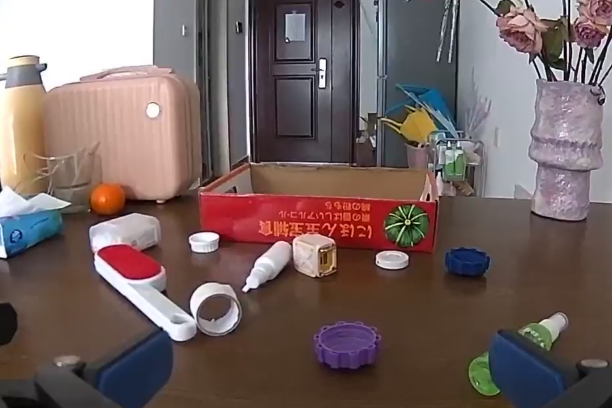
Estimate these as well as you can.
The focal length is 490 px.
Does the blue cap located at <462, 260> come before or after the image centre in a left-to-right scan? after
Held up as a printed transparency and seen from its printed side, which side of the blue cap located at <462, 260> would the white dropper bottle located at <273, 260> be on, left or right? left
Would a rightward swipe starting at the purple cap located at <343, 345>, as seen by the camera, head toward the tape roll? no
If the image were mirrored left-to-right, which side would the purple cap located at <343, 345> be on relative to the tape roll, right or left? left
